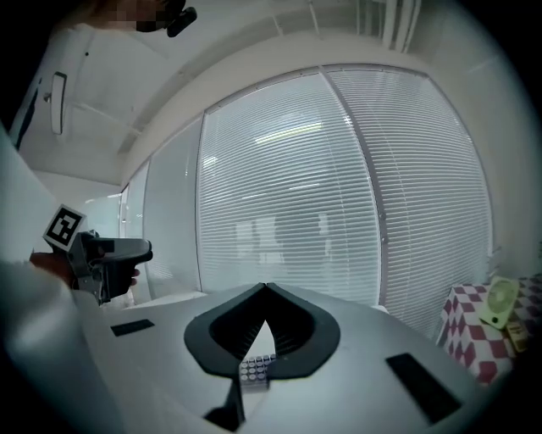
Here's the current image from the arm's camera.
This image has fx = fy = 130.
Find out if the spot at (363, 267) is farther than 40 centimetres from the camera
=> yes
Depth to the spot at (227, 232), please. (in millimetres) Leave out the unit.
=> 716
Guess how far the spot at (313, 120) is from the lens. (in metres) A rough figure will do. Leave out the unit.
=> 0.59
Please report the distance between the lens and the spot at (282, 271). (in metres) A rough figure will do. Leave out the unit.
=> 0.59
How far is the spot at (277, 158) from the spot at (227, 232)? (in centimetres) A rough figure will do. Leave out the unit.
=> 50
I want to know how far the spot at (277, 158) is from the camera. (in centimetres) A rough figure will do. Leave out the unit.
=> 65
